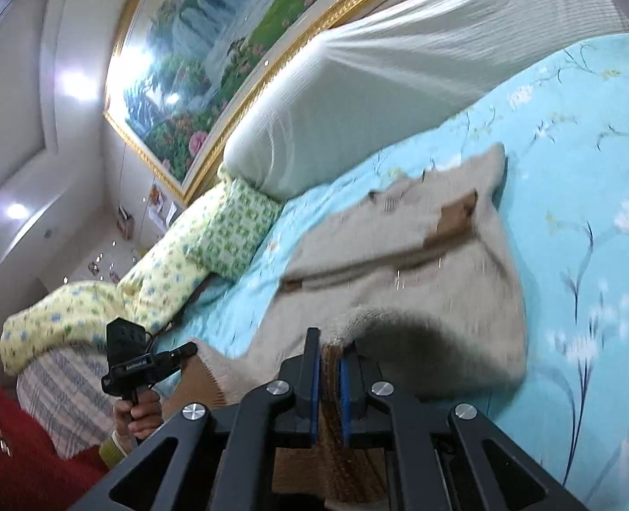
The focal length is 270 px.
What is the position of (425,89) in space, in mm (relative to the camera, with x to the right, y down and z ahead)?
(251, -391, 511)

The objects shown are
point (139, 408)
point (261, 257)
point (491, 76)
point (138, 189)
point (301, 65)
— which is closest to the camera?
point (139, 408)

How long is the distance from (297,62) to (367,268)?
62.0 cm

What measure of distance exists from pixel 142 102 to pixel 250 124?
0.979 meters

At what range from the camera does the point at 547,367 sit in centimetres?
12.2

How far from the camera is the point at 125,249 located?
252.0 cm

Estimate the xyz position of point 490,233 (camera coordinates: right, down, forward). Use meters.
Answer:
(0.174, -0.023, 0.229)

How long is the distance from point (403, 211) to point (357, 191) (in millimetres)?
227

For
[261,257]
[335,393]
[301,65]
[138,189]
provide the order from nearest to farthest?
[335,393] < [301,65] < [261,257] < [138,189]

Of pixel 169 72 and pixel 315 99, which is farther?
pixel 169 72

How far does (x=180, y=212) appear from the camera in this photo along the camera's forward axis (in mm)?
1727

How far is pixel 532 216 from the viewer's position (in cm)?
21.4

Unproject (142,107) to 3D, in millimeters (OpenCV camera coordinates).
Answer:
(-1006, -870, 1186)

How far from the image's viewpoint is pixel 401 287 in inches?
11.88

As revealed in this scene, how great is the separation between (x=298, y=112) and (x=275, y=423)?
2.497 ft

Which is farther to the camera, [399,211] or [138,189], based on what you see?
[138,189]

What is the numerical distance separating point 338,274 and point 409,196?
0.606 feet

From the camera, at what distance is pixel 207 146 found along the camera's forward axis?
120.8 centimetres

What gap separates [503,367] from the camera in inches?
5.09

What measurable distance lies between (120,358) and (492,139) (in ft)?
2.217

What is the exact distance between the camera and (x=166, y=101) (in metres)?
1.106

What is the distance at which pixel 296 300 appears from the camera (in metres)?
0.469

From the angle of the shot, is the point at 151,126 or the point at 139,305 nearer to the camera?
the point at 139,305
